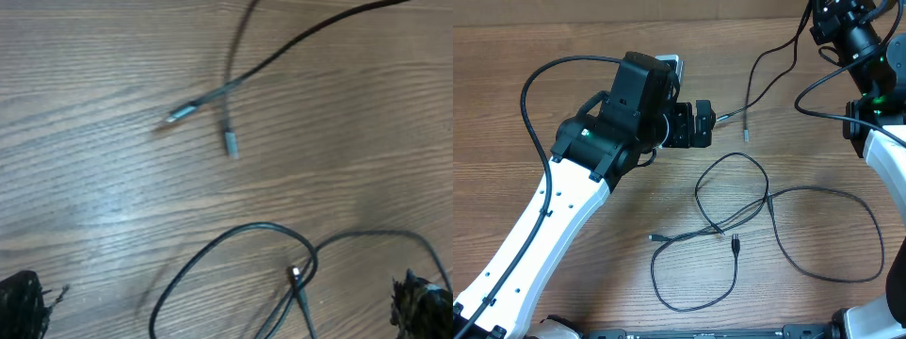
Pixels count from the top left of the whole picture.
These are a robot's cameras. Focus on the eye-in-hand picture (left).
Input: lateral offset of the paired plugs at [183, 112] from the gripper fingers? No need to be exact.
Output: 43 mm to the left
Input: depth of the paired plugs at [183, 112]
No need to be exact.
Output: approx. 379 mm
